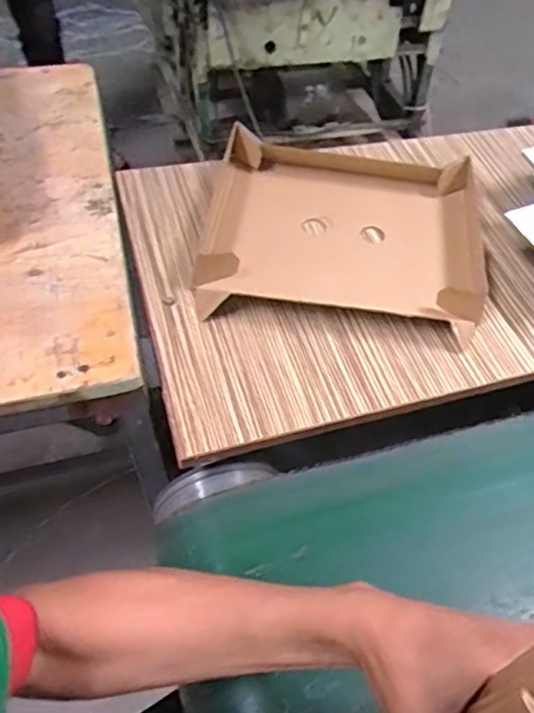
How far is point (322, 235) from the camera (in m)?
0.685
